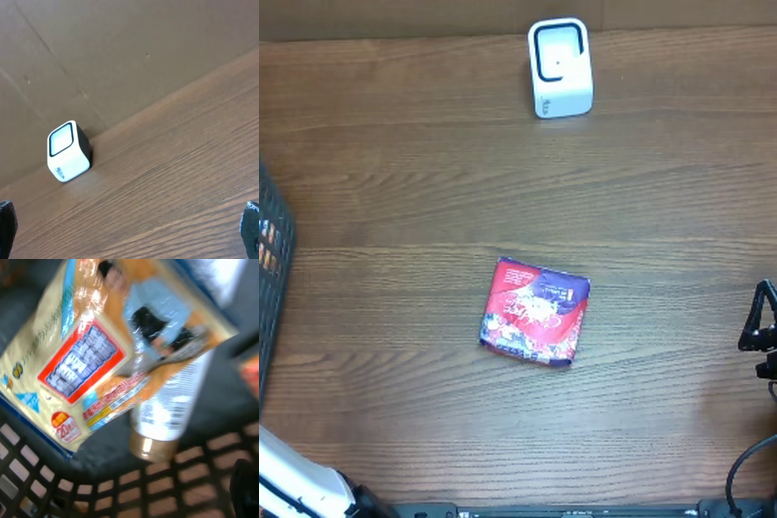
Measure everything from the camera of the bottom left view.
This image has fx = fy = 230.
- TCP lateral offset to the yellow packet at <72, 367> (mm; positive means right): -26
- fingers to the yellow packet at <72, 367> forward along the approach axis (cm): 11
